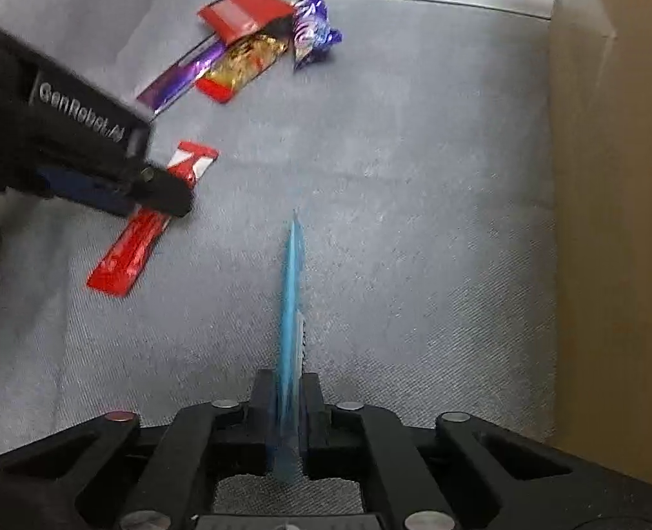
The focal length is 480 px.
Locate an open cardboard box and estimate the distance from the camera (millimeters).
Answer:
(635,161), 127 millimeters

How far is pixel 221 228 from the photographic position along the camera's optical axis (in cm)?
24.3

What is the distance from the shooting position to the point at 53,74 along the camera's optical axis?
0.327ft

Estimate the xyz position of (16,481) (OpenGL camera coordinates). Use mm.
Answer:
(-46, -33, -56)

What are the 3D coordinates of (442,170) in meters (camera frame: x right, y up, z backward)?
(0.064, 0.051, -0.253)

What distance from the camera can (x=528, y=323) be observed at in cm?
20.1

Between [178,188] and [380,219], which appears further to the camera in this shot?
[380,219]

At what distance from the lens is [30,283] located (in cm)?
23.7

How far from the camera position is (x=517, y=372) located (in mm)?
188

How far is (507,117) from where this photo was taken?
0.899 ft

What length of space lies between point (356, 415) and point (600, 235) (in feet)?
0.385

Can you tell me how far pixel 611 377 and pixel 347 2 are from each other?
35.6 cm

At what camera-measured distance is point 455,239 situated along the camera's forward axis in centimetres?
22.8

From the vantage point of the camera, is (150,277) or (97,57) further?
(97,57)

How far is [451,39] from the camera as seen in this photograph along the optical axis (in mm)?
323

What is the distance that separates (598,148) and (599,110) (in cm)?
1.8

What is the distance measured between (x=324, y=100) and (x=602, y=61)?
0.176m

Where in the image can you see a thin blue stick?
(290, 303)
